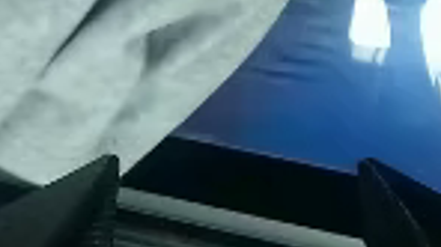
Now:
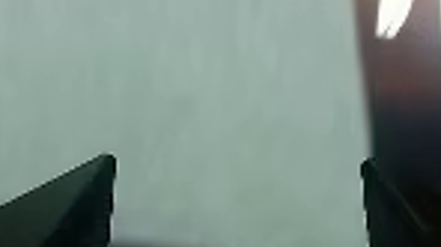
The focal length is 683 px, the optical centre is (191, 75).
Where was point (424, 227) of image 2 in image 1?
on the gripper
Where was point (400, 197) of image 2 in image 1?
on the gripper
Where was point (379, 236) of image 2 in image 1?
on the gripper
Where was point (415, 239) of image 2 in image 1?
on the gripper
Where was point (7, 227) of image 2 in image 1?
on the gripper
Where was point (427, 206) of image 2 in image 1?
on the gripper
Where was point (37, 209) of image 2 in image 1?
on the gripper
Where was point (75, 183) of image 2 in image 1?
on the gripper
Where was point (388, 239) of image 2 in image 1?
on the gripper
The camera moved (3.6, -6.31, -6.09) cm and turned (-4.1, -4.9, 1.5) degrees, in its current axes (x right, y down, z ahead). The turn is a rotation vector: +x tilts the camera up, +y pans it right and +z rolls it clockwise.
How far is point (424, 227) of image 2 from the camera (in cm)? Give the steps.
In image 1: it moves with the camera, so can't triangulate
Depth by eye ≈ 13.2 cm
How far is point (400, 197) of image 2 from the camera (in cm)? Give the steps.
In image 1: it moves with the camera, so can't triangulate
Depth by eye ≈ 14.5 cm
